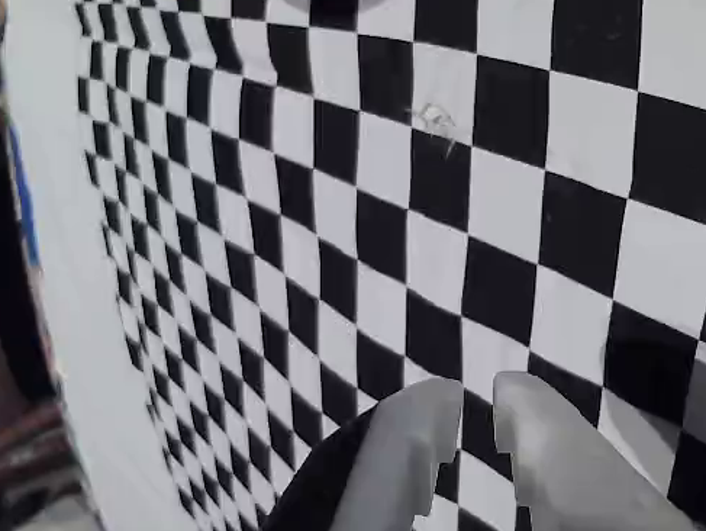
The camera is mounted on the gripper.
Which is further into the scene, the spot at pixel 234,93 or the spot at pixel 655,99? Answer in a sentence. Answer: The spot at pixel 234,93 is further.
From where this photo was taken, how far away is the spot at pixel 373,167? Tell me briefly. Answer: Close to 19.7 centimetres.
Between the spot at pixel 299,229 and the spot at pixel 121,206, what's closest to the camera? Answer in a sentence. Answer: The nearer one is the spot at pixel 299,229.
please estimate depth for the spot at pixel 142,148
Answer in a sentence. Answer: It's roughly 32.6 centimetres from the lens.
The spot at pixel 83,118 — depth? Answer in a sentence. Answer: It's 39.0 centimetres away.
